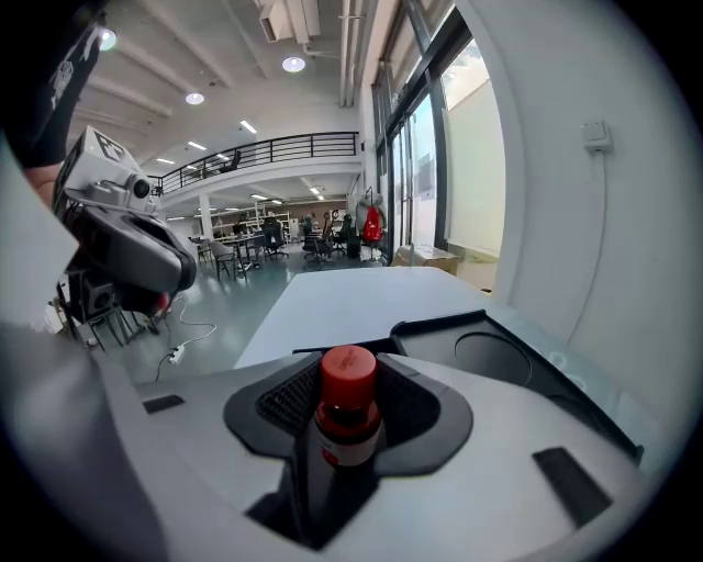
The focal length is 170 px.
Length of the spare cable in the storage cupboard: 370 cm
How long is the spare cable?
370 cm
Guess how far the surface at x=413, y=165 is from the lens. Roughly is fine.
about 185 centimeters
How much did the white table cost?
I can't tell the table's price from a photo.
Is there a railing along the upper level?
Yes, a black one
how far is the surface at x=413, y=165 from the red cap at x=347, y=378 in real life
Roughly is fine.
about 245 centimeters
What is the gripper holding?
A small bottle with a red cap
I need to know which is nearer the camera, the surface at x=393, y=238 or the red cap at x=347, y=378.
the red cap at x=347, y=378
